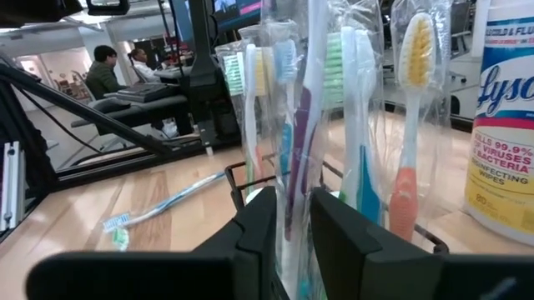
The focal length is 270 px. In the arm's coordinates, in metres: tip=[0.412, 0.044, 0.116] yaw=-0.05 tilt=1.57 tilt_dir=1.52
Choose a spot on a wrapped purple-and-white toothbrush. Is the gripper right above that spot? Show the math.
Wrapped purple-and-white toothbrush: pixel (300, 125)
Spot straight below the gripper: (292, 196)
Offset right in the image ≈ 0.009 m
Offset up in the image ≈ 0.005 m
Image right, in the arm's axes = (cos(yaw), sin(yaw)) = (cos(-0.05), sin(-0.05)) = (0.999, -0.050)
Image up, in the arm's axes = (-sin(yaw), cos(yaw)) = (0.050, 0.999)
Move = offset right × image right + offset up × image up = 0.009 × (0.999, -0.050) + 0.005 × (0.050, 0.999) = (0.009, 0.005) m
Target = tip + move = (0.412, 0.044) + (0.009, 0.005) = (0.421, 0.049) m
Length of the move = √(0.009² + 0.005²) = 0.010 m
Lined up (within 0.02 m)? 0.010 < 0.02, so yes
